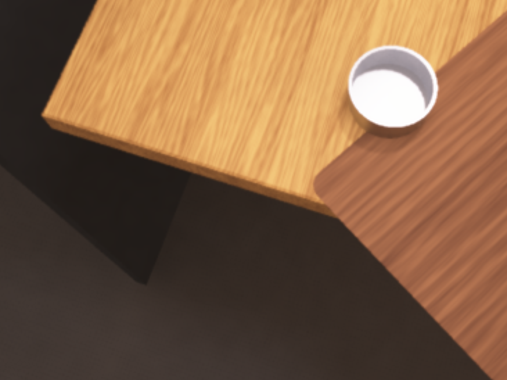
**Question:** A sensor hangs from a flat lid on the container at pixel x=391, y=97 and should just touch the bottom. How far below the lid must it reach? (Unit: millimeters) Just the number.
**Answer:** 23

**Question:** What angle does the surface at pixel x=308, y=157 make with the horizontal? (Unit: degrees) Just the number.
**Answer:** 0

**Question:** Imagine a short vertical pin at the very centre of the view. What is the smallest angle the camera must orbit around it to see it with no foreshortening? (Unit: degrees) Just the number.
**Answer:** 72

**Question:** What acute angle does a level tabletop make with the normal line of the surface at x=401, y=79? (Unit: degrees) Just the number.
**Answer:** 90

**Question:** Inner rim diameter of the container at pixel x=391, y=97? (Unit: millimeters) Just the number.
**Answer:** 61

